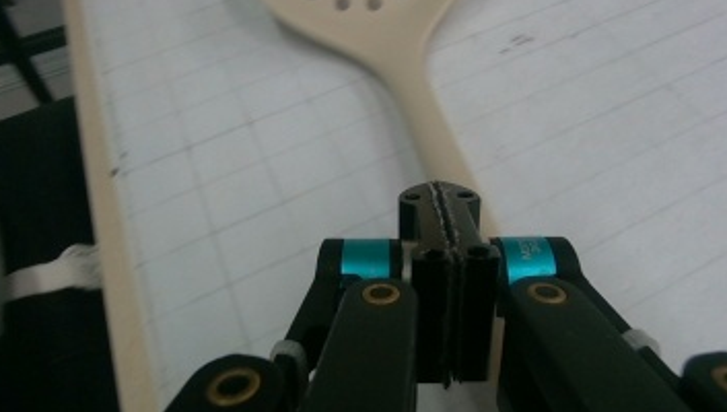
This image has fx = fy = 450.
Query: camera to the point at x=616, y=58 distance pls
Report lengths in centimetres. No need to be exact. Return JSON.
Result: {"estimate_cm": 16}
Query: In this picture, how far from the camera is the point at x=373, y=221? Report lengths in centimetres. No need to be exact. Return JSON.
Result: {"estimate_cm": 14}
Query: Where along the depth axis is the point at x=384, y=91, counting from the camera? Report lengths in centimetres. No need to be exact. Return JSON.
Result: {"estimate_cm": 17}
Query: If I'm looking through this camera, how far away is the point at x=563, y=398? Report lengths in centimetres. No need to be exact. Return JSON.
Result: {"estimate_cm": 5}
